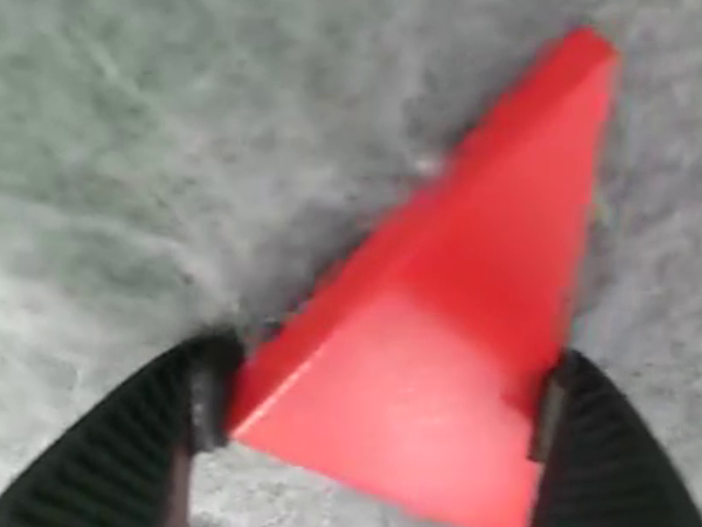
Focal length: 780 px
<question>Report the depth value at the surface at (331, 323). Roughly is fine.</question>
<answer>About 0.10 metres</answer>
<question>Which is nearer to the camera, would you say: the surface at (225, 63) or the surface at (14, 419)?</question>
<answer>The surface at (225, 63)</answer>
<question>What is the distance between the camera and the surface at (369, 526)? Roughly is fine.</question>
<answer>About 0.14 metres</answer>
<question>Which has more distance from the camera: the surface at (628, 391) or the surface at (30, 489)?</question>
<answer>The surface at (628, 391)</answer>
<question>For my depth test, please say which of the red triangle @ (453, 337) and the surface at (12, 107) is the farther object.</question>
<answer>The red triangle @ (453, 337)</answer>
<question>How much is the distance from the surface at (14, 419) to the red triangle @ (453, 337)? Roughly is fine.</question>
<answer>About 0.07 metres</answer>
<question>How distant is the surface at (30, 489) from the surface at (225, 63)? Roughly is fine.</question>
<answer>About 0.05 metres</answer>
